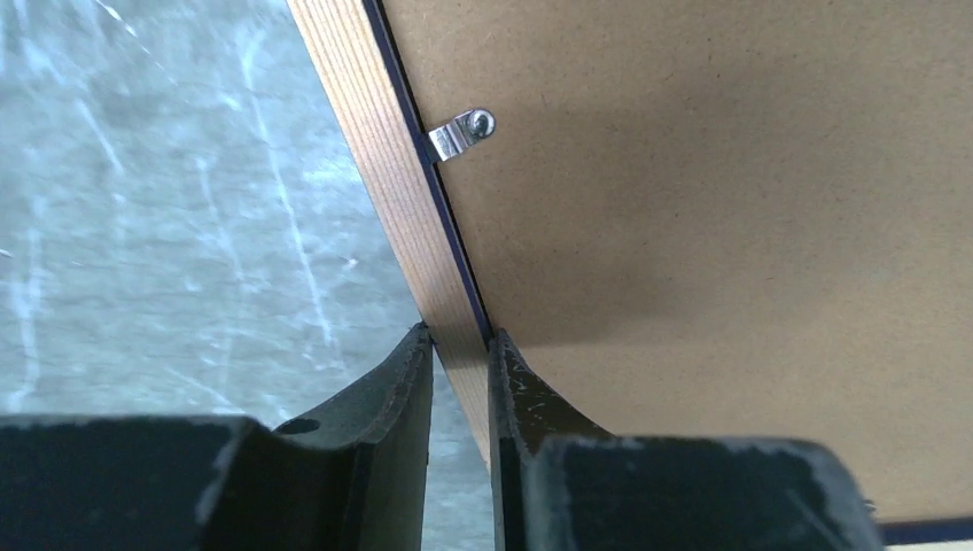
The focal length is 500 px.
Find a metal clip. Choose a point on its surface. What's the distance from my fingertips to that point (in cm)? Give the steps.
Where the fingertips would meet: at (464, 336), depth ≈ 14.9 cm
Metal clip: at (471, 126), depth ≈ 12.2 cm
Ahead = object depth - fingertip depth = 12.2 - 14.9 = -2.7 cm
Right of the fingertips ≈ 0.3 cm
Down from the fingertips ≈ -5.5 cm
Distance = √(ahead² + right² + down²) = √((-2.7)² + 0.3² + (-5.5)²) = 6.1 cm
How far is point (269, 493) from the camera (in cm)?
3.1
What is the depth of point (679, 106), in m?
0.117
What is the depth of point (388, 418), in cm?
8.1
